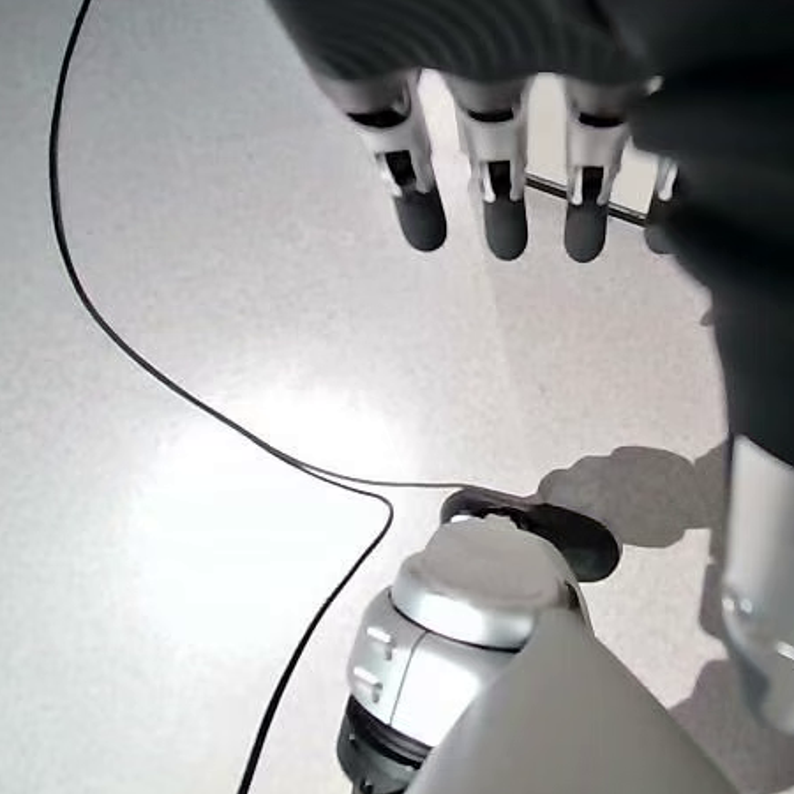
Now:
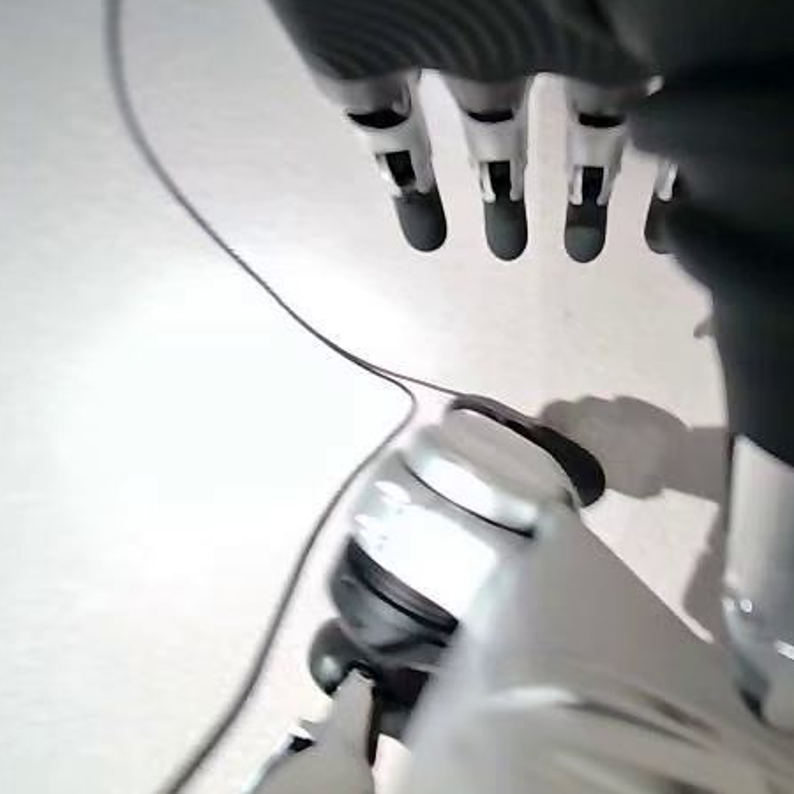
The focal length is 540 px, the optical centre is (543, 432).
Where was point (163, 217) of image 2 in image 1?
[131, 386]
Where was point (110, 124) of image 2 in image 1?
[66, 310]
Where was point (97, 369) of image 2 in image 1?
[91, 549]
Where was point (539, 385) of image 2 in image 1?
[529, 462]
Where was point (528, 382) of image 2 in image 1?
[517, 461]
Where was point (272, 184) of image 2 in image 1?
[231, 331]
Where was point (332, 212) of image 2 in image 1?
[294, 344]
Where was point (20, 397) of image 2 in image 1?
[19, 595]
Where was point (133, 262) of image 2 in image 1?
[109, 435]
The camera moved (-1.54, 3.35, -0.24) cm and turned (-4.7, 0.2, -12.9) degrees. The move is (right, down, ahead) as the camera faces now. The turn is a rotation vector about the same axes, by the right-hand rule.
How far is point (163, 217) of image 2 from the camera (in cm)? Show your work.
In image 1: (131, 386)
Lens distortion: too large to triangulate
Estimated depth ~ 61.0 cm
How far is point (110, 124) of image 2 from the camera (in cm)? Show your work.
In image 1: (66, 310)
Lens distortion: too large to triangulate
Estimated depth ~ 61.2 cm
